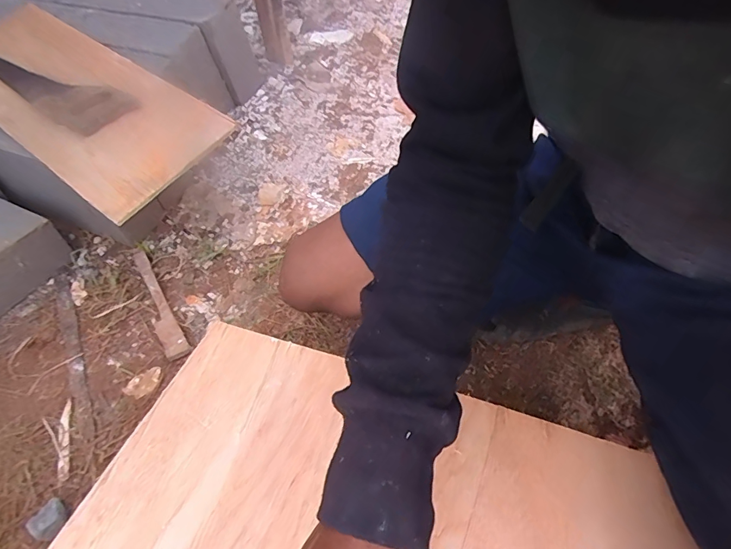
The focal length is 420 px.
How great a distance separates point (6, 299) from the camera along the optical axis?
731mm

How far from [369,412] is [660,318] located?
1.038ft

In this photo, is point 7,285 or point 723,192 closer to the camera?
point 723,192

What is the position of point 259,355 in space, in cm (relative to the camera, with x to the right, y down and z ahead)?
(-10.7, 8.2, 43.0)

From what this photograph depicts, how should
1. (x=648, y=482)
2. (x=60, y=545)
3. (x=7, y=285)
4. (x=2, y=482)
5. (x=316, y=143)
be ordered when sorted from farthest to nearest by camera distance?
1. (x=316, y=143)
2. (x=7, y=285)
3. (x=2, y=482)
4. (x=648, y=482)
5. (x=60, y=545)

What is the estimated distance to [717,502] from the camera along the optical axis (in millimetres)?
311

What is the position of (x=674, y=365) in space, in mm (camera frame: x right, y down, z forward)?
(268, 79, 368)

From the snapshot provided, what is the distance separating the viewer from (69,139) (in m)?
0.693

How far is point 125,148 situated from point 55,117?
0.558 feet

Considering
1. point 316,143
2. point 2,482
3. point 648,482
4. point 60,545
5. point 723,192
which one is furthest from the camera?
point 316,143

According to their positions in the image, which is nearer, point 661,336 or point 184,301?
point 661,336

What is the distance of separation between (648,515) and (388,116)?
0.894 metres

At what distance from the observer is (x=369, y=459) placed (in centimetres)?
19.9

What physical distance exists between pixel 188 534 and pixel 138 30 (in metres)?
0.893

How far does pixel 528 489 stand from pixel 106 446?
1.781 ft

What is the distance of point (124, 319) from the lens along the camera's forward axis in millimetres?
716

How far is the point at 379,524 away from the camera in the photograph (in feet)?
0.609

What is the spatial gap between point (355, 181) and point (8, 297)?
65.5cm

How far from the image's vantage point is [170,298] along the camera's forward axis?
0.743 metres

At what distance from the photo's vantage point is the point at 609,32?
0.664 feet

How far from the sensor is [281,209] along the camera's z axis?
85.5cm

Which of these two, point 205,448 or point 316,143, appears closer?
point 205,448

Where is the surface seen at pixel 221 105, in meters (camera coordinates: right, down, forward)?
(-0.318, -0.375, 0.939)
